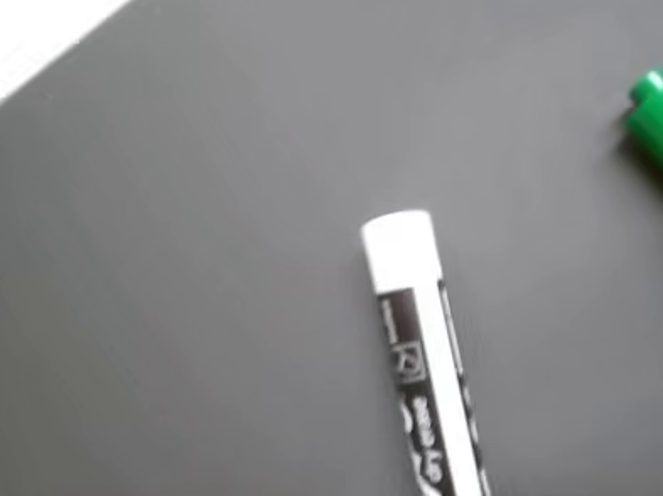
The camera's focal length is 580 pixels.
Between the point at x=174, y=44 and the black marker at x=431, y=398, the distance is 0.145 m.
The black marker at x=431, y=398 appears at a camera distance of 0.142 m.
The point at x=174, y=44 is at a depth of 0.206 m.
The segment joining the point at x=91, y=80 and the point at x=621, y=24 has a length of 0.172 m.
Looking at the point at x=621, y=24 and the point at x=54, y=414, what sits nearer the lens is the point at x=621, y=24.
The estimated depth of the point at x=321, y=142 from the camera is 0.181 m.
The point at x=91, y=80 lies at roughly 0.218 m from the camera.
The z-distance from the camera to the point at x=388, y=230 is 0.147 m.
